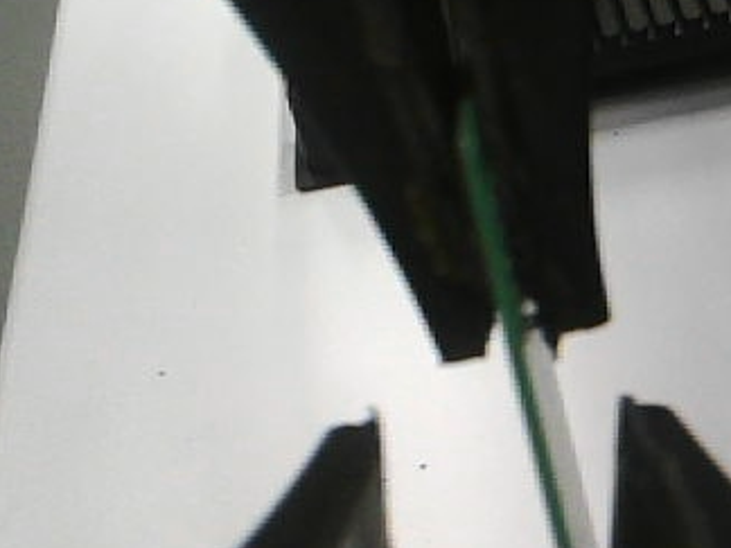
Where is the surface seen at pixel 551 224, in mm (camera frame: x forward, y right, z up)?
(99, 17, 4)

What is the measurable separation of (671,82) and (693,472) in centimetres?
30.0

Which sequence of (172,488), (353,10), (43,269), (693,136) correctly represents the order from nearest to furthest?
(353,10), (172,488), (693,136), (43,269)

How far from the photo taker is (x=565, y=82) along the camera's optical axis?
0.09 metres

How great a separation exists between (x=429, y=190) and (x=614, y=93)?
295 mm

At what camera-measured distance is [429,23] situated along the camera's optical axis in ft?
0.30

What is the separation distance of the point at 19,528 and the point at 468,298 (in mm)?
278

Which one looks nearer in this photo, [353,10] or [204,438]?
[353,10]

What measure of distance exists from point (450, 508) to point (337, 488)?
22.7cm

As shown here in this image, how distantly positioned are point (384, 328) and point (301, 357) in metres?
0.03

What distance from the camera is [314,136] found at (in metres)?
0.39

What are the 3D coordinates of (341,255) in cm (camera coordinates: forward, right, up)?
(37.9, -0.8, 0.6)

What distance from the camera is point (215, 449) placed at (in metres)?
0.35

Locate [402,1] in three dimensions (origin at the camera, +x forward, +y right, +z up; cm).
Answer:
(9.0, 0.3, 2.2)

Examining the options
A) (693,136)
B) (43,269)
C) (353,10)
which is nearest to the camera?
(353,10)

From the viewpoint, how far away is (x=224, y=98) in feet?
1.44

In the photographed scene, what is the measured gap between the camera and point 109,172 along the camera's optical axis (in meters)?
0.43

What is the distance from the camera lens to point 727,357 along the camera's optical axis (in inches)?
12.68

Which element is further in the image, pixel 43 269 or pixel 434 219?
pixel 43 269

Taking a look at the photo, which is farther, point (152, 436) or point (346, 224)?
point (346, 224)

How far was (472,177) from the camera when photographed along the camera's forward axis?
96 millimetres

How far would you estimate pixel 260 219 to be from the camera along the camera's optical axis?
0.40 m

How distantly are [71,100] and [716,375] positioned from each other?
0.28 m
